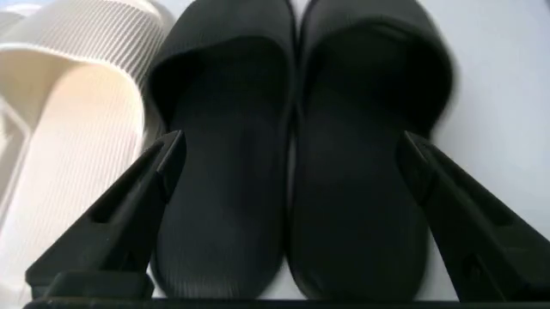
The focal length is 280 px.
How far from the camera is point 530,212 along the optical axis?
0.211m

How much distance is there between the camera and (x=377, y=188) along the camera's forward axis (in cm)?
20.8

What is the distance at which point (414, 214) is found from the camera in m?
0.200

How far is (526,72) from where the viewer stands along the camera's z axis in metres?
0.251

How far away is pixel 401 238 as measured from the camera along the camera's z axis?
194 mm

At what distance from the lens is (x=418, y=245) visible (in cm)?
19.1

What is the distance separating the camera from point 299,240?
0.199m

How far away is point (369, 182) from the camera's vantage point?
209 millimetres

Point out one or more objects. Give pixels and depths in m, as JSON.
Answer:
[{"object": "black slippers", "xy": [344, 172], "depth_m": 0.210}]
